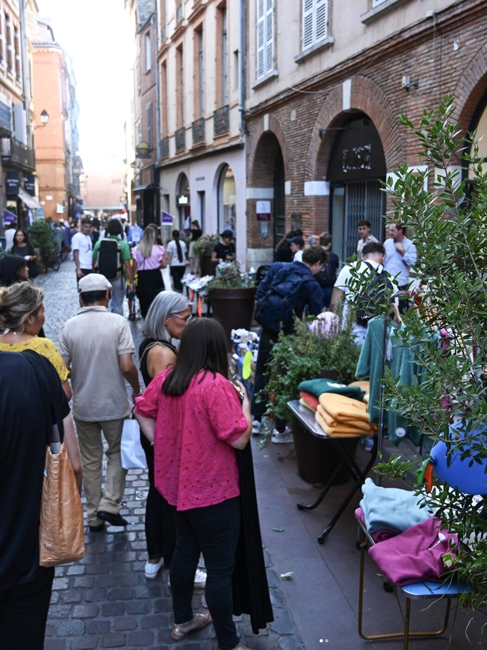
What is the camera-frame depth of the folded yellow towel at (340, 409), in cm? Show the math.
Opposite edges: (319, 402), (368, 416)
Real span parallel to the image plane ≈ 33.2 cm
Span in the image = sqrt((368 - 319)^2 + (416 - 402)^2) = 51 px
Focal length ≈ 730 px
Depth = focal length * real span / span in the image = 730 * 33.2 / 51 = 475.2 cm
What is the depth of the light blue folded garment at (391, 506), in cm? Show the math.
Opposite edges: (360, 508), (429, 508)
Real span parallel to the image plane ≈ 32.4 cm
Span in the image = 429 - 360 = 69 px
Depth = focal length * real span / span in the image = 730 * 32.4 / 69 = 342.8 cm
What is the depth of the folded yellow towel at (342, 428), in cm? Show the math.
Opposite edges: (315, 414), (371, 436)
Real span parallel to the image plane ≈ 38.3 cm
Span in the image = sqrt((371 - 315)^2 + (436 - 414)^2) = 60 px
Depth = focal length * real span / span in the image = 730 * 38.3 / 60 = 466.0 cm
